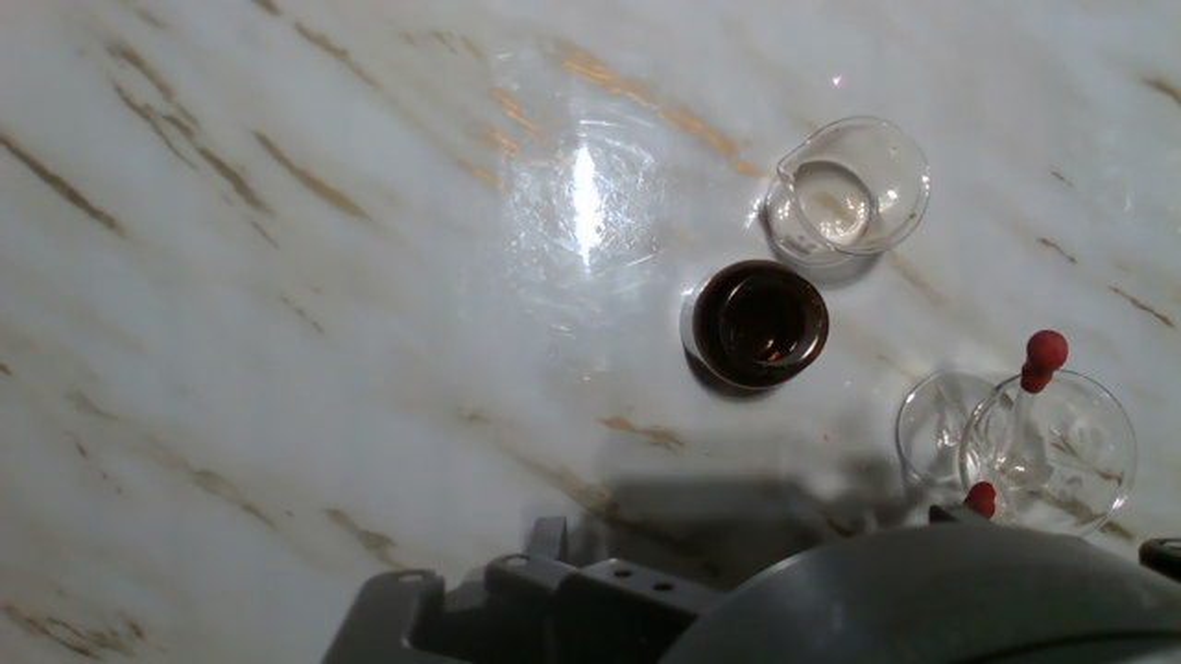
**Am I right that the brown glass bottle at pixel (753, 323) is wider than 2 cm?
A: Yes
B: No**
A

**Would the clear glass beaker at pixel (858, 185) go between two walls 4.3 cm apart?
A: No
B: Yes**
A

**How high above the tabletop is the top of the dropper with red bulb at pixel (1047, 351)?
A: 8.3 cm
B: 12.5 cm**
B

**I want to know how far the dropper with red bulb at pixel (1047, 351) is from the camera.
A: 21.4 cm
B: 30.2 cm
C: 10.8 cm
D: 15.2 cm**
B

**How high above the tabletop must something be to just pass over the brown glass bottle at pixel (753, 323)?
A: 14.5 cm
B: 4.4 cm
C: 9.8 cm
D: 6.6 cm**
C

